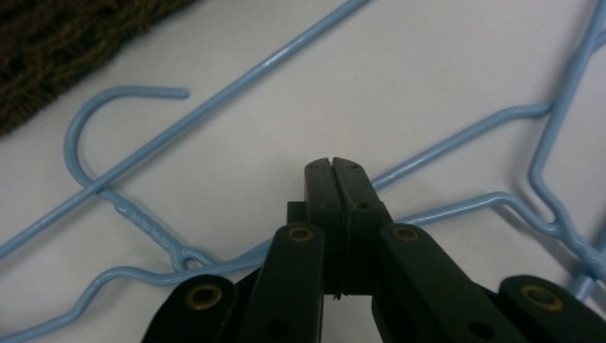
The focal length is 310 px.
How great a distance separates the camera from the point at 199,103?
0.450 feet

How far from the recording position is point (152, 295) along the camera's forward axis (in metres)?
0.120

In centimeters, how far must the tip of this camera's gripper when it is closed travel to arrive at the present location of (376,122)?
3.7

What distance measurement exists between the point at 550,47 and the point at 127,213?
186mm

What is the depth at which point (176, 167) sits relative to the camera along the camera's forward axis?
131mm

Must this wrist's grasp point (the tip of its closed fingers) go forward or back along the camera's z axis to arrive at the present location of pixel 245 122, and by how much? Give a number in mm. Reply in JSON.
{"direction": "forward", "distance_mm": 20}

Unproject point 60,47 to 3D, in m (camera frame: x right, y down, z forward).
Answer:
(-0.099, -0.050, 0.126)

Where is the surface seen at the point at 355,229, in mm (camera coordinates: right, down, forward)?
(12, 13, 69)

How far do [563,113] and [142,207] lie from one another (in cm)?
17.1

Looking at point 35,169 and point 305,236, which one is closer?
point 305,236

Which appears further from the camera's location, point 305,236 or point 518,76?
point 518,76

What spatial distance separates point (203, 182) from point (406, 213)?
0.268 feet

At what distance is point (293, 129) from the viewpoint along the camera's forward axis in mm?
130

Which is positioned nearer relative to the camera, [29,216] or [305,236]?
[305,236]

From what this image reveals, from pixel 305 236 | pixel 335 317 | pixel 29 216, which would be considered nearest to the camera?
pixel 305 236

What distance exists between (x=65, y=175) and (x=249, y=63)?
95 millimetres

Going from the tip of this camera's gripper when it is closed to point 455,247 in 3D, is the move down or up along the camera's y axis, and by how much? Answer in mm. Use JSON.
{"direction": "down", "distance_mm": 21}

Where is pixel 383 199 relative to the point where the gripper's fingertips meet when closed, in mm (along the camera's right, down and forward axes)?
(22, 4, 7)

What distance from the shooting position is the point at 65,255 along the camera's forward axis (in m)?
0.127

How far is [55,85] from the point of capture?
13.7cm

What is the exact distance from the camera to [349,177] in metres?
0.083

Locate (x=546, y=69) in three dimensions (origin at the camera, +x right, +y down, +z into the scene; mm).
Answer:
(98, -41, 124)

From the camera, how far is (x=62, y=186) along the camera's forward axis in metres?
0.135

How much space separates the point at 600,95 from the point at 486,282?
3.38 inches

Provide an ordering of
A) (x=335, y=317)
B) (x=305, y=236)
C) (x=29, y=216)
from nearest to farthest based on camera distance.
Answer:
(x=305, y=236) → (x=335, y=317) → (x=29, y=216)

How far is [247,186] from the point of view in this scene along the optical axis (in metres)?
0.126
